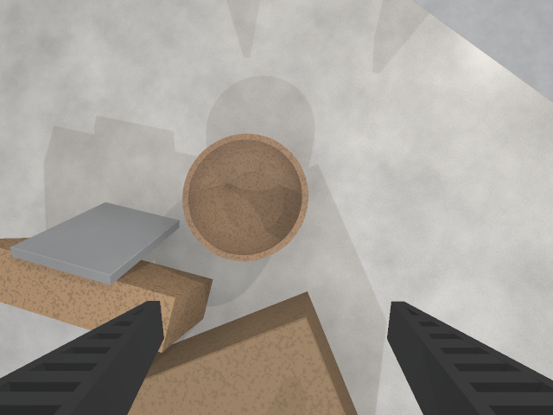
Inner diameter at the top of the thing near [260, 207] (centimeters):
7
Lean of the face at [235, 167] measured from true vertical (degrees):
40
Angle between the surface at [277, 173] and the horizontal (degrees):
49
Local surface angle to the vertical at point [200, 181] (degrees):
14
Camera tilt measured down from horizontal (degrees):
82
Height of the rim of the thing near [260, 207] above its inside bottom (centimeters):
3
